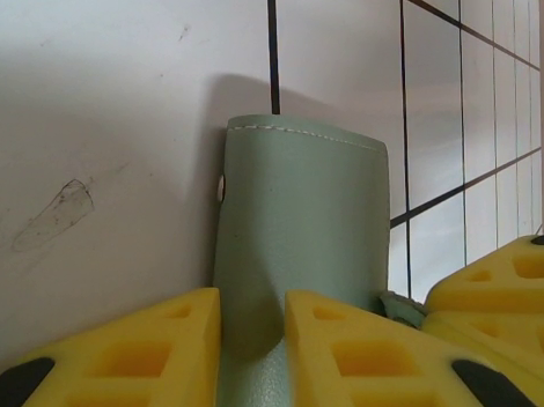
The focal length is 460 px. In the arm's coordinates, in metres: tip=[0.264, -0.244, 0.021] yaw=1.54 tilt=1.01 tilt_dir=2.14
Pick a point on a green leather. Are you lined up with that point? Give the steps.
Green leather: pixel (306, 205)
Spot straight below the gripper: (252, 310)
Gap right in the picture ≈ 0.014 m
Gap up in the picture ≈ 0.020 m
Picture right, in the arm's axes = (cos(yaw), sin(yaw)) = (cos(1.54), sin(1.54)) = (0.031, 1.000)
Picture up, in the arm's axes = (-sin(yaw), cos(yaw)) = (-1.000, 0.031)
Move = gap right × picture right + gap up × picture up = 0.014 × (0.031, 1.000) + 0.020 × (-1.000, 0.031) = (-0.020, 0.015) m
Target = tip + move = (0.264, -0.244) + (-0.020, 0.015) = (0.244, -0.229) m
Length of the move = √((-0.020)² + 0.015²) = 0.025 m
Lined up (within 0.02 m)? 0.025 ≥ 0.02, so no
